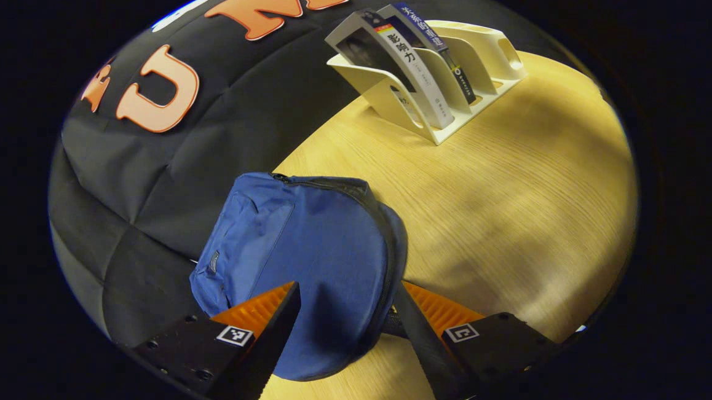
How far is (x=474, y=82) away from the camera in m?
0.251

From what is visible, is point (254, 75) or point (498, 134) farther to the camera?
point (254, 75)

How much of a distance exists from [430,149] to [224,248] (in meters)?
0.390

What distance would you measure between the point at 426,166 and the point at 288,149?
0.517 meters

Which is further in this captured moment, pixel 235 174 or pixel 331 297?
pixel 235 174

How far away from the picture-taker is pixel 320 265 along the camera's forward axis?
7.10 inches

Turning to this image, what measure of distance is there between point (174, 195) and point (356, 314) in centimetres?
71.5

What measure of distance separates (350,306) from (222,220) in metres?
0.353

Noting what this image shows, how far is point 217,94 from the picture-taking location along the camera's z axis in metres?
0.375

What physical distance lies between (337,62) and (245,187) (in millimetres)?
359

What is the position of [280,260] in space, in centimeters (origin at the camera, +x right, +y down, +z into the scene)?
(-8.8, 8.1, 20.8)

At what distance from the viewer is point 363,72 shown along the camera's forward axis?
0.227 meters

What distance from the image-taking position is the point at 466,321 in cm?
7.5

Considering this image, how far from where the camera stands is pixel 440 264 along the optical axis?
175 mm

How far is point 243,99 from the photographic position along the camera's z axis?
0.431m

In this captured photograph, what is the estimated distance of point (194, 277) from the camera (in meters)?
0.260

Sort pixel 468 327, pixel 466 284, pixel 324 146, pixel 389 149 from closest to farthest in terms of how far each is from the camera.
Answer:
pixel 468 327 < pixel 466 284 < pixel 389 149 < pixel 324 146

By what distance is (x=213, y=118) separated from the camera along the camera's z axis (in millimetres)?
419

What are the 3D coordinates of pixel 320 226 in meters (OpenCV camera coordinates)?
(-0.039, 0.032, 0.208)

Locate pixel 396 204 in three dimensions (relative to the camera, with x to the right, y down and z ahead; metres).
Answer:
(0.053, 0.006, 0.255)

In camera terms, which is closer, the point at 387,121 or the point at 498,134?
the point at 498,134

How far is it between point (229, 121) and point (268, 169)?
0.246m

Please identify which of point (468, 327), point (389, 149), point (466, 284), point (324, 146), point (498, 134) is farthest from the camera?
point (324, 146)
